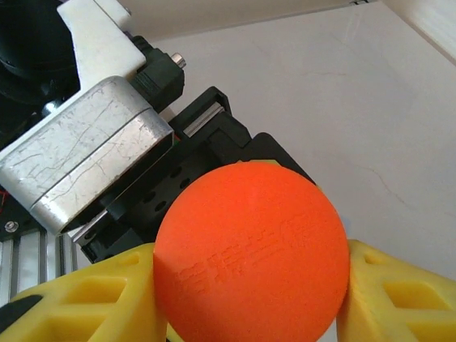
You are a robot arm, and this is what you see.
Q: In the tool frame, what is the left/right and up/down move toward the cap at 250,254?
A: Left 0.1 cm / up 1.8 cm
Q: Camera distance of the cap at 250,254?
A: 7.3 cm
